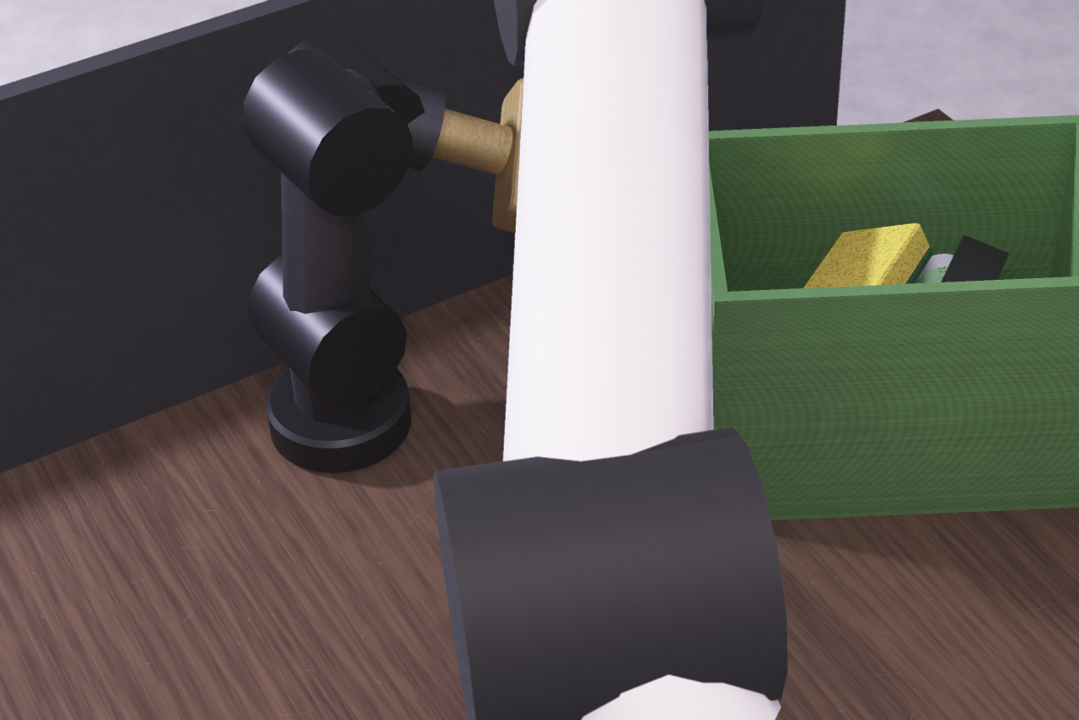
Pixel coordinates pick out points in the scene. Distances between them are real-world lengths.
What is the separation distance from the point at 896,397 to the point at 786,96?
67.5 cm

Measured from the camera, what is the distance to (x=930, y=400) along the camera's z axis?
144.8cm

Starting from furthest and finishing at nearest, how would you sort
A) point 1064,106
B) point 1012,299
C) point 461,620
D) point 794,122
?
point 1064,106 > point 794,122 > point 1012,299 > point 461,620

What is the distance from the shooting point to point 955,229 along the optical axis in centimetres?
158.7

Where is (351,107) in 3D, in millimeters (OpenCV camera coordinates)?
(-130, -175, 1393)

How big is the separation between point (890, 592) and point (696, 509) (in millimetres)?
775

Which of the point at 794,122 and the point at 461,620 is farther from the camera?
the point at 794,122

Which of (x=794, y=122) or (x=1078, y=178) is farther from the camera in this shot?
(x=794, y=122)

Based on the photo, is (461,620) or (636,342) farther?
(636,342)

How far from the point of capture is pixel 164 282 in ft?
5.859

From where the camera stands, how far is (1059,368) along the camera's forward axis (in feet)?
4.693

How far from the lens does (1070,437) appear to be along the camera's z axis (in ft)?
4.844

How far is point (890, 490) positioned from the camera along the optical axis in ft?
4.950

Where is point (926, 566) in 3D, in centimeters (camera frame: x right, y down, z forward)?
(28.5, 15.2, 148.7)

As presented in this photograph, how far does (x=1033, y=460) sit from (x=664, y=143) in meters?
0.737

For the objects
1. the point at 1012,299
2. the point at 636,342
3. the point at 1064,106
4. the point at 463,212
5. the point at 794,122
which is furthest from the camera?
the point at 1064,106

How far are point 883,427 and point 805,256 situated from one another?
0.193 metres

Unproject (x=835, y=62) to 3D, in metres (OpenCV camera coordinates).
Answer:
(0.303, -0.304, 2.060)

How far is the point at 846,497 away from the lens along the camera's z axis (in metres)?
1.513

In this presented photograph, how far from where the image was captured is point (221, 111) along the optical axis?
1.710 metres

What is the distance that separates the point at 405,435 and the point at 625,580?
89.5cm

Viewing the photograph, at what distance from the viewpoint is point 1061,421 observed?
146.5 cm

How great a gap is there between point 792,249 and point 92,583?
600 millimetres
